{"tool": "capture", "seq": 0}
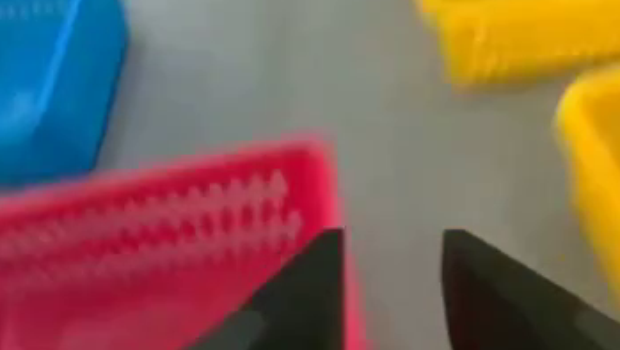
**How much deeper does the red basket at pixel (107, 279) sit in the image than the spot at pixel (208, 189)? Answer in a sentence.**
Taking the spot at pixel (208, 189) as the reference, the red basket at pixel (107, 279) is farther away by 0.037 m.

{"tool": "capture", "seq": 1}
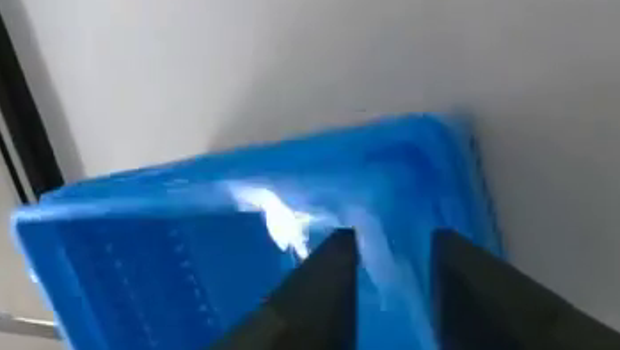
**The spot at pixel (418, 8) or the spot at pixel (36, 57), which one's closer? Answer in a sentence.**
Of the spot at pixel (36, 57) and the spot at pixel (418, 8), the one in front from the camera's view is the spot at pixel (418, 8).

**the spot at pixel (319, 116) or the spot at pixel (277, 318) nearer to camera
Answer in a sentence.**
Of the spot at pixel (319, 116) and the spot at pixel (277, 318), the camera is closer to the spot at pixel (277, 318).

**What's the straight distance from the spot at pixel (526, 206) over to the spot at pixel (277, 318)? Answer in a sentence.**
The direct distance between the spot at pixel (526, 206) and the spot at pixel (277, 318) works out to 0.172 m.

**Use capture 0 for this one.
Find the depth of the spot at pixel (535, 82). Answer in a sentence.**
From the lens, the spot at pixel (535, 82) is about 0.239 m away.

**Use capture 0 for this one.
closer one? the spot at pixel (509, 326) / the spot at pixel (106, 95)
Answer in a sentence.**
Between the spot at pixel (509, 326) and the spot at pixel (106, 95), the lens is nearest to the spot at pixel (509, 326).

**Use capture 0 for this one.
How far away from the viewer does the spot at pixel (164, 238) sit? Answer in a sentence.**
Looking through the camera, the spot at pixel (164, 238) is about 0.214 m away.

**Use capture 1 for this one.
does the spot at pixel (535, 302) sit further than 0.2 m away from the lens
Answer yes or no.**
No

